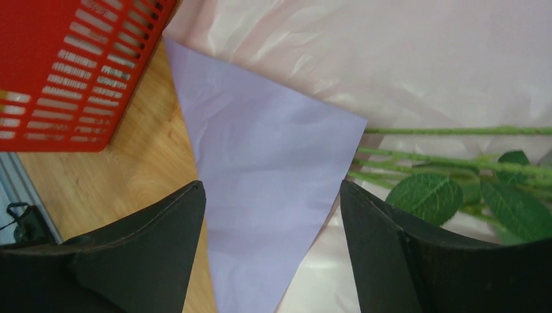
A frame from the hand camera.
Give me the depth of the spot at pixel 247,289. (Unit: cm) No need to be exact. Answer in JSON.
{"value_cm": 28}

The spot at pixel 75,158 farther than the spot at pixel 414,157 by, in cm? No need to be exact. Answer in JSON.
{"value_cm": 23}

Quick one: depth of the spot at pixel 245,299, in cm? No need to be exact. Answer in JSON.
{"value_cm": 28}

